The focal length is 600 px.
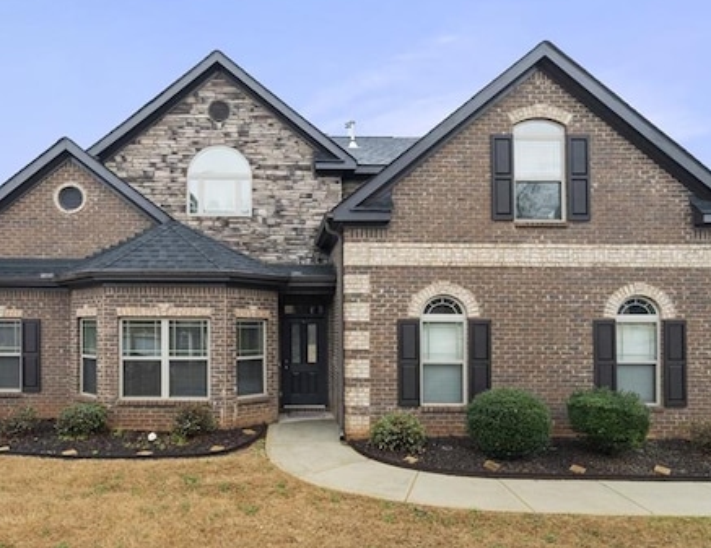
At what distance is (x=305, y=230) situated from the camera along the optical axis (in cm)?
1502

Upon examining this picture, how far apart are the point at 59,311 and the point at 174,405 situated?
148 inches

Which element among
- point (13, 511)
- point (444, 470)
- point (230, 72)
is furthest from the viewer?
point (230, 72)

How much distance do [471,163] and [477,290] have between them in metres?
2.45

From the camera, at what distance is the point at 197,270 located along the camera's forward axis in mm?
11609

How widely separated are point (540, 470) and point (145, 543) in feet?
20.6

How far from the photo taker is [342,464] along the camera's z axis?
395 inches

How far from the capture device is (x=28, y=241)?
44.1ft

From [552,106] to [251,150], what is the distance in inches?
282

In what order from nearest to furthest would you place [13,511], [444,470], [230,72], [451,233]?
[13,511] < [444,470] < [451,233] < [230,72]

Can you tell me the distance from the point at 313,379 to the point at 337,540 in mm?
7674

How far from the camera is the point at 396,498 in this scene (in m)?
8.43

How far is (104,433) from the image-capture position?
11.5 meters

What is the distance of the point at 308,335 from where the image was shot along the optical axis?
14529 mm

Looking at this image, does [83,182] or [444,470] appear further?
[83,182]

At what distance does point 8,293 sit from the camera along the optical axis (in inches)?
508

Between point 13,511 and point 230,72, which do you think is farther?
point 230,72

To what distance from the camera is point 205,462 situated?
997cm

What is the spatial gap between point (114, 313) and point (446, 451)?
6844mm

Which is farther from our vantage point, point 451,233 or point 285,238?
point 285,238

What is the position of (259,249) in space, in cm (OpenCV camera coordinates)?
(-242, -62, 1487)

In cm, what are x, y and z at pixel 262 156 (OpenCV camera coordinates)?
(-236, -298, 1494)

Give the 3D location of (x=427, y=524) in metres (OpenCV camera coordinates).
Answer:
(0.86, 3.04, 7.52)
